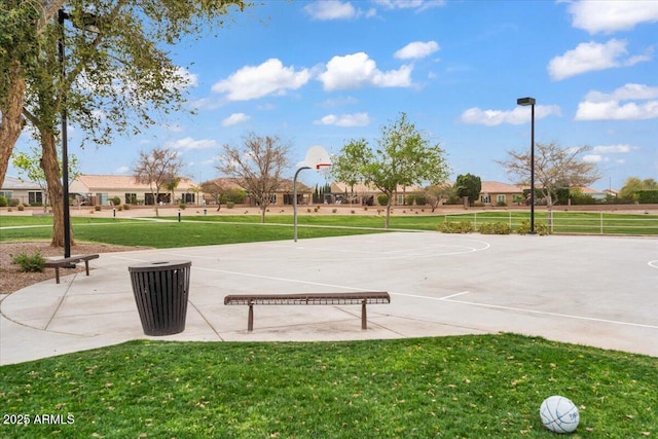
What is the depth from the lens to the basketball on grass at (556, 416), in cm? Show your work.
Edges: (539, 415), (579, 415)
Physical size across the line of sight ≈ 30.6 cm
Size in the image = 579 - 539 = 40 px
Focal length ≈ 520 px
Depth = focal length · physical size / size in the image = 520 · 30.6 / 40 = 397.8 cm
